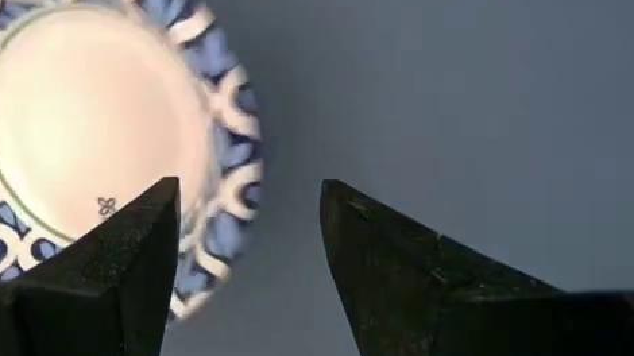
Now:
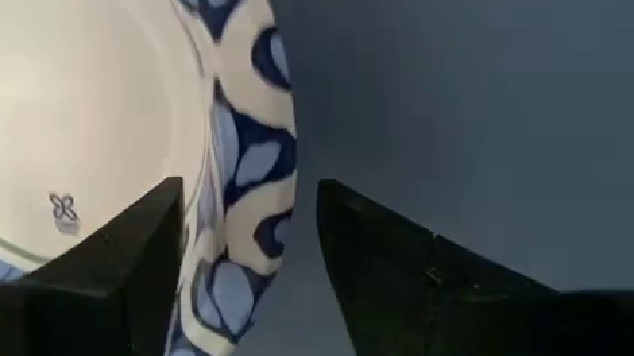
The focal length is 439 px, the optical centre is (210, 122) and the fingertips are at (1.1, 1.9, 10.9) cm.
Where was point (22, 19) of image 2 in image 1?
[86, 85]
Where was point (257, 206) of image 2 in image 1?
[239, 179]
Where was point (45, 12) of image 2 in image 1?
[102, 81]
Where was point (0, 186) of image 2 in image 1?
[63, 196]
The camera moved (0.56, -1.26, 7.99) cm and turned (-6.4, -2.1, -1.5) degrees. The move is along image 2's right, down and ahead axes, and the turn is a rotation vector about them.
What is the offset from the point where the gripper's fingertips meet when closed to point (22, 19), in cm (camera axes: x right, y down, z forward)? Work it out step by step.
Match in image 1: (86, 85)
Lens distortion: small
Without the rotation = (86, 85) rotated by (6.4, 2.1, 1.5) degrees = (103, 32)
Shift in x = 103 − 22 = 81 px
Pixels from centre = 103 − 210 = -107 px
Depth = (focal length × move right − pixels from centre × move ahead) ÷ shift = (439 × 0.56 − (-107) × 7.99) ÷ 81 = (245.84 − (-854.93)) ÷ 81 = 1100.77 ÷ 81 = 13.6 cm
Right of the camera = (x − centre x) × depth ÷ focal length = (22 − 210) × 13.6 ÷ 439 = -5.8 cm
Down from the camera = (y − centre y) × depth ÷ focal length = (19 − 122) × 13.6 ÷ 439 = -3.2 cm
From the fingertips = (right, down, depth) − fingertips = (-5.8, -3.2, 13.6) − (1.1, 1.9, 10.9) = (-6.9, -5.1, 2.7) cm
Would the fingertips close on that exact spot? no
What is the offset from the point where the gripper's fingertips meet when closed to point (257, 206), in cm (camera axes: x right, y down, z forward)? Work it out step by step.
Match in image 1: (239, 179)
Lens distortion: small
Without the rotation = (239, 179) rotated by (6.4, 2.1, 1.5) degrees = (254, 131)
Shift in y = 131 − 206 = -75 px
Pixels from centre = 131 − 122 = 9 px
Depth = (focal length × move down − pixels from centre × move ahead) ÷ shift = (439 × (-1.26) − 9 × 7.99) ÷ (-75) = (-553.14 − 71.91) ÷ (-75) = -625.05 ÷ (-75) = 8.3 cm
Right of the camera = (x − centre x) × depth ÷ focal length = (257 − 210) × 8.3 ÷ 439 = 0.9 cm
Down from the camera = (y − centre y) × depth ÷ focal length = (206 − 122) × 8.3 ÷ 439 = 1.6 cm
From the fingertips = (right, down, depth) − fingertips = (0.9, 1.6, 8.3) − (1.1, 1.9, 10.9) = (-0.2, -0.3, -2.6) cm
Would the fingertips close on that exact spot? maybe
